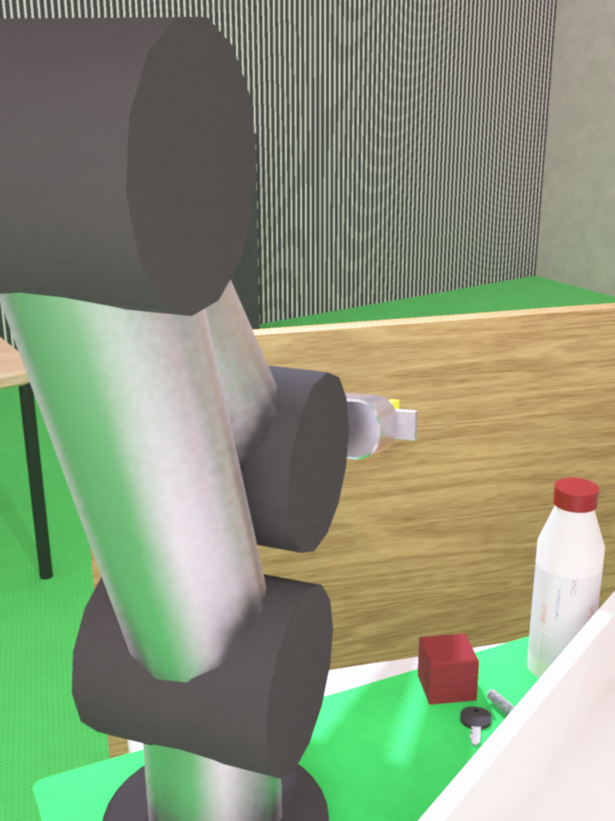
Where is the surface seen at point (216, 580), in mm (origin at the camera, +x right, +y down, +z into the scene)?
(-40, 75, 447)

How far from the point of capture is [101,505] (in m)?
0.411

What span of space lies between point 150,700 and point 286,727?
0.068 meters

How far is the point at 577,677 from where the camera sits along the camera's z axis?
0.640 metres

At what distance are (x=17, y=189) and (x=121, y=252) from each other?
3.7cm

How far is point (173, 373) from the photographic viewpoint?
0.378 metres

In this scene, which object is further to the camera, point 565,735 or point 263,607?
point 565,735

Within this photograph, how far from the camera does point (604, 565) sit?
4.045 feet

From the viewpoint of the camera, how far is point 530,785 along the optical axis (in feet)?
1.991

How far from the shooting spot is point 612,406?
3.791ft

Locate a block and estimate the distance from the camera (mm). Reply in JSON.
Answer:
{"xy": [448, 669], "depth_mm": 698}

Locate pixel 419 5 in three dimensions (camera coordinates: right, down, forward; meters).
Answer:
(0.428, -1.550, 3.864)

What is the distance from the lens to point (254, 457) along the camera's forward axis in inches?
19.49

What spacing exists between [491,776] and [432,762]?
0.368 feet

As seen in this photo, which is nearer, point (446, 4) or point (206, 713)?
point (206, 713)

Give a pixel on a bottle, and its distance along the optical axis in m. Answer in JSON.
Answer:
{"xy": [565, 572], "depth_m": 0.697}

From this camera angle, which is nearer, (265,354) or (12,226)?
(12,226)

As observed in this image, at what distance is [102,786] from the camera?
633mm

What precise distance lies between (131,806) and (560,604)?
321 mm
